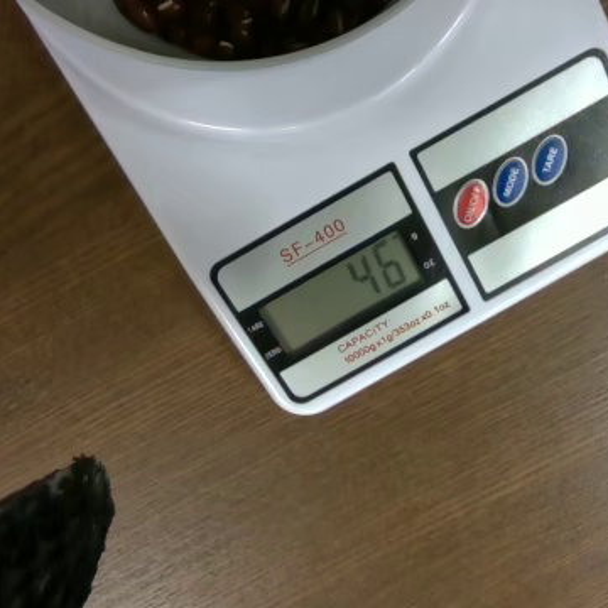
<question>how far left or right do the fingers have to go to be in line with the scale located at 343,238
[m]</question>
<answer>It's 0.010 meters to the left.</answer>
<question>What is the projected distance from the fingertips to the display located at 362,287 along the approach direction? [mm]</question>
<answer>Estimated 94 millimeters.</answer>
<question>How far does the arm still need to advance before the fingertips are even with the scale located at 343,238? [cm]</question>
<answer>The scale located at 343,238 is 9.6 centimeters ahead.</answer>
